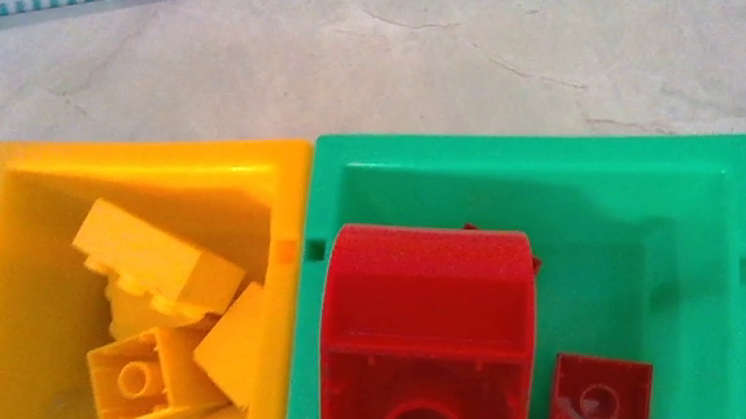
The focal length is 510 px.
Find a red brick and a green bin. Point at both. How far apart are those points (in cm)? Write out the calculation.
Red brick: at (424, 396), depth ≈ 7.6 cm
Green bin: at (675, 297), depth ≈ 16.3 cm
Gap in the image plane ≈ 8.4 cm
Depth gap = 16.3 - 7.6 = 8.7 cm
Straight-line distance = √(gap in the image plane² + depth gap²) = √(8.4² + 8.7²) = 12.1 cm
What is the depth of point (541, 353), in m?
0.200
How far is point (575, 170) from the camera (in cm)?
13.6
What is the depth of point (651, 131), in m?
0.207
